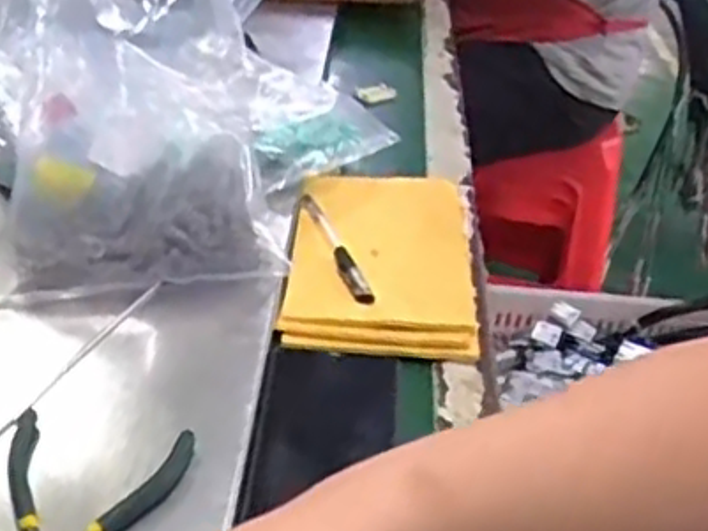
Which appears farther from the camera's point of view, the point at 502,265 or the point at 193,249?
the point at 502,265

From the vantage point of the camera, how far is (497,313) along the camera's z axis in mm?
1643

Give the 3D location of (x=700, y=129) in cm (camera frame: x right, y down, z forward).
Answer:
(76.9, -30.2, 219.5)

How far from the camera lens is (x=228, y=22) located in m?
0.661

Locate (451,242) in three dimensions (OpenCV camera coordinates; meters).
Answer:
(0.073, -0.017, 0.743)

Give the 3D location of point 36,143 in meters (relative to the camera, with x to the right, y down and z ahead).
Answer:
(-0.220, -0.084, 0.677)

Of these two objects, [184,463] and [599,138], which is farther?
[599,138]

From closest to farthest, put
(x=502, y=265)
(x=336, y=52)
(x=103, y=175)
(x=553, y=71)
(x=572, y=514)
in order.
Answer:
(x=572, y=514) < (x=103, y=175) < (x=336, y=52) < (x=553, y=71) < (x=502, y=265)

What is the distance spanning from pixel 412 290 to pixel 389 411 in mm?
119

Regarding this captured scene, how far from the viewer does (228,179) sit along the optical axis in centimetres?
66.1

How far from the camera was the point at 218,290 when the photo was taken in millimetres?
637

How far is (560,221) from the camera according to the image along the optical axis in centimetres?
170.5

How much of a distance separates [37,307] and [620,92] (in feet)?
3.915

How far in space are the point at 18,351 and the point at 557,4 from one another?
0.915 metres

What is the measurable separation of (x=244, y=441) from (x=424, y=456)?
0.249 metres

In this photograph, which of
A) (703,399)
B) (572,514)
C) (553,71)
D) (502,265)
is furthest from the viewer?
(502,265)

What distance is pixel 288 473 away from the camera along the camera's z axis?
0.511 meters

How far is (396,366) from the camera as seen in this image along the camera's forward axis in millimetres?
609

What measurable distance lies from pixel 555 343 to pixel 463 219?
2.395ft

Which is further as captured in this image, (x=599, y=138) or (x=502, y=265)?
(x=502, y=265)

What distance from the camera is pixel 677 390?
0.362 meters

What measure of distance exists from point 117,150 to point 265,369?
0.223 m

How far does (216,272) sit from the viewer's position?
0.642 m
